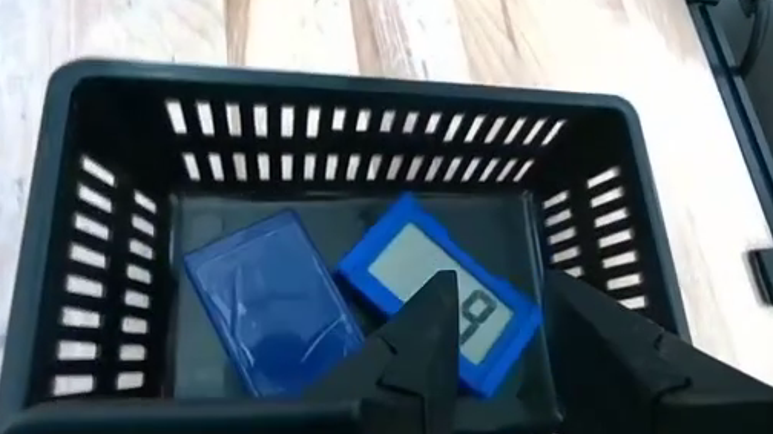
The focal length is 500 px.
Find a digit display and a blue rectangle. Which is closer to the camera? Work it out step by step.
Digit display: at (411, 258), depth ~ 16.3 cm
Blue rectangle: at (282, 319), depth ~ 14.0 cm
Depths: 14.0 < 16.3
Answer: blue rectangle
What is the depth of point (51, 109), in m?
0.106
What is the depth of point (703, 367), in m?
0.064
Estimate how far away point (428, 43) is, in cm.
20.2
